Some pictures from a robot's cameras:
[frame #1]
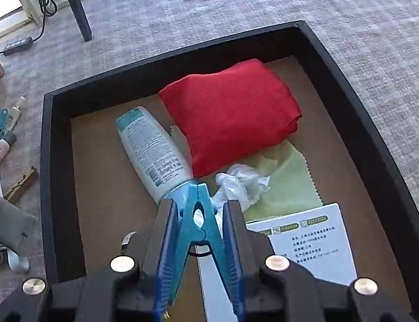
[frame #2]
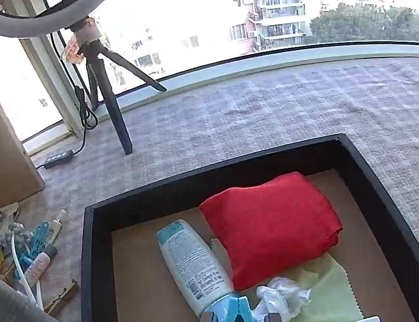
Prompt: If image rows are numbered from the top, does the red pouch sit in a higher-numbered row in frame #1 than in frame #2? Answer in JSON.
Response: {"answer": "no"}

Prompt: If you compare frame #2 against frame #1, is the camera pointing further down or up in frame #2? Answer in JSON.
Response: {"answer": "up"}

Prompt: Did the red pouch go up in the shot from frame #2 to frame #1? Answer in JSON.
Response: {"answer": "yes"}

